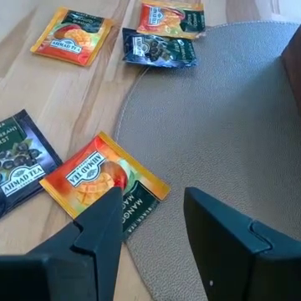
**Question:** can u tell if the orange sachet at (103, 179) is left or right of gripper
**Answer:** From what I can see, left.

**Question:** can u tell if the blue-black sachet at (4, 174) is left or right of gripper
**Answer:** From what I can see, left.

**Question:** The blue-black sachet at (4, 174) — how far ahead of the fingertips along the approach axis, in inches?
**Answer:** 3.6 in forward.

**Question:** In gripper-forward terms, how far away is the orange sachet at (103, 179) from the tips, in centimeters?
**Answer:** Still 9.0 cm.

